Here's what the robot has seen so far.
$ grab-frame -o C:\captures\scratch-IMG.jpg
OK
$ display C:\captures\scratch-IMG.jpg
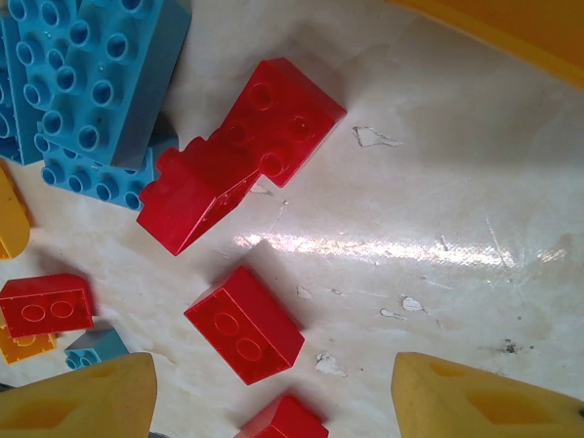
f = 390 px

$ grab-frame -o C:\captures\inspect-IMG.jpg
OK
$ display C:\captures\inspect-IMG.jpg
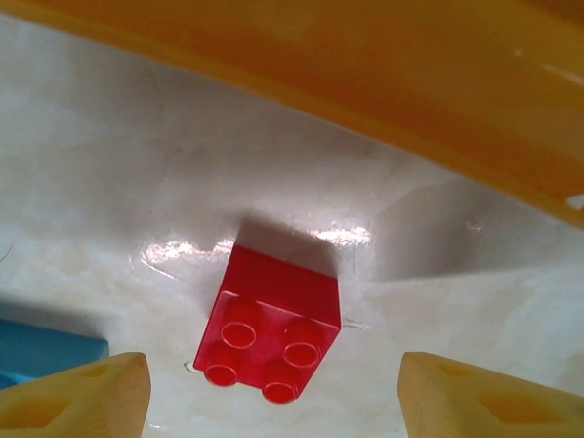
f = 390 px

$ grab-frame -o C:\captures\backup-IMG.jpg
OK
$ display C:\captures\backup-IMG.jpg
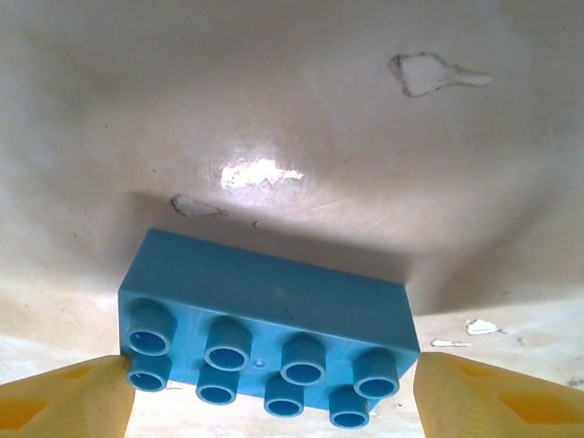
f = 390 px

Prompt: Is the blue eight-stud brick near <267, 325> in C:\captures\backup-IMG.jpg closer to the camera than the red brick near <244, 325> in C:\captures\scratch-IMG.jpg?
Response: yes

